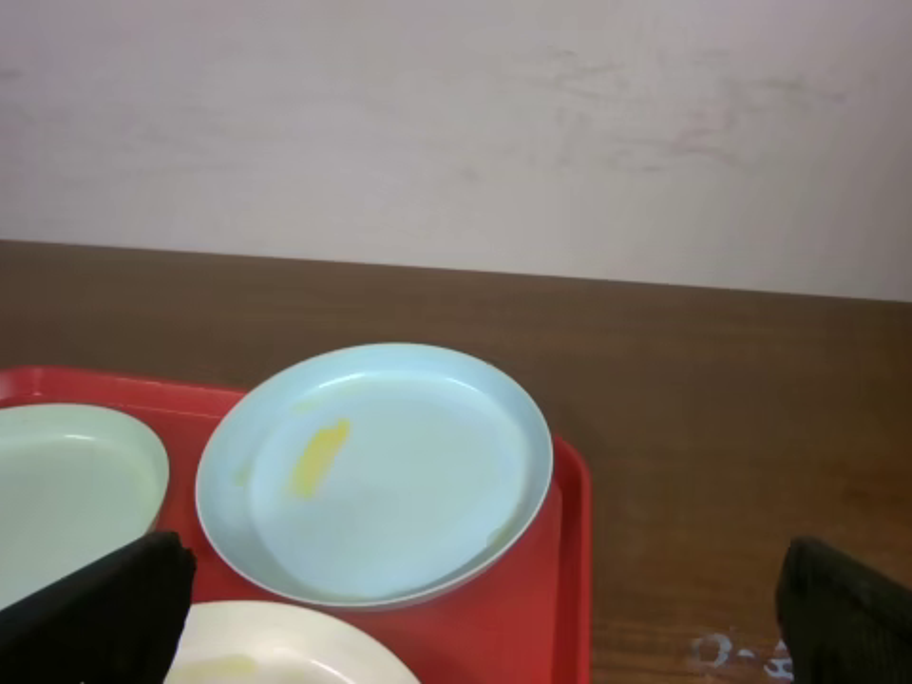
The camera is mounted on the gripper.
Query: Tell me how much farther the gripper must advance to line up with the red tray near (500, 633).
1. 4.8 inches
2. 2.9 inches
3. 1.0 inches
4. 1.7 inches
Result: 1. 4.8 inches
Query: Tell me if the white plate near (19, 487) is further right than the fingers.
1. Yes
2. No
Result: 2. No
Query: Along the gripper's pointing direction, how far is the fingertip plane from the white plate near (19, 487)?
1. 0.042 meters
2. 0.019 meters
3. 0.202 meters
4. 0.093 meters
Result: 3. 0.202 meters
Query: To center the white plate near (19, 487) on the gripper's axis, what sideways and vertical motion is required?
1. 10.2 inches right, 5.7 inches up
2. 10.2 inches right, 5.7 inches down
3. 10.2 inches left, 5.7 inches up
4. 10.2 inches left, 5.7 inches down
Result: 4. 10.2 inches left, 5.7 inches down
